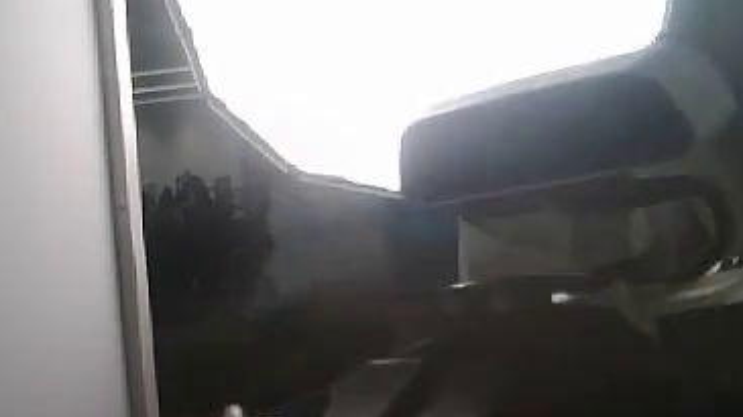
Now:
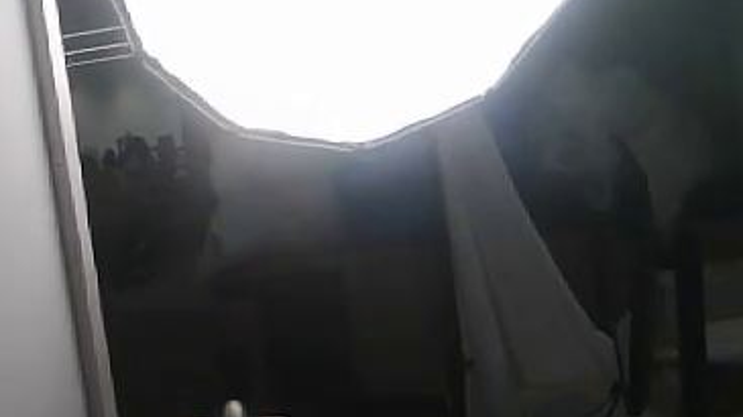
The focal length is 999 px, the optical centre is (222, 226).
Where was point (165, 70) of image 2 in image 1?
[229, 110]
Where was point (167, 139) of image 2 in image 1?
[225, 180]
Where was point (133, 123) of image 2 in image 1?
[193, 161]
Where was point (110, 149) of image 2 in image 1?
[169, 187]
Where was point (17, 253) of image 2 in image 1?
[73, 280]
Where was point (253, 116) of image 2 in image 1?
[314, 164]
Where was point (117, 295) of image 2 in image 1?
[166, 331]
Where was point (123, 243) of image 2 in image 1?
[176, 279]
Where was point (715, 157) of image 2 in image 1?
out of view
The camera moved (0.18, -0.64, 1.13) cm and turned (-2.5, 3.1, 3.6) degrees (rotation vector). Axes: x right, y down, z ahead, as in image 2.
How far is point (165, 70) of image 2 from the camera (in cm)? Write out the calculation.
Match in image 1: (229, 110)
Lens distortion: small
Corrected for the turn = (229, 110) rotated by (2.5, -3.1, -3.6) degrees = (166, 67)
Parallax in y = 67 - 70 = -3 px, too small to triangulate
Depth ≈ 187.6 cm
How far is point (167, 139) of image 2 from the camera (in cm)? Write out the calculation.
Match in image 1: (225, 180)
Lens distortion: small
Corrected for the turn = (225, 180) rotated by (2.5, -3.1, -3.6) degrees = (167, 138)
Parallax in y = 138 - 139 = -1 px, too small to triangulate
Depth ≈ 319.6 cm
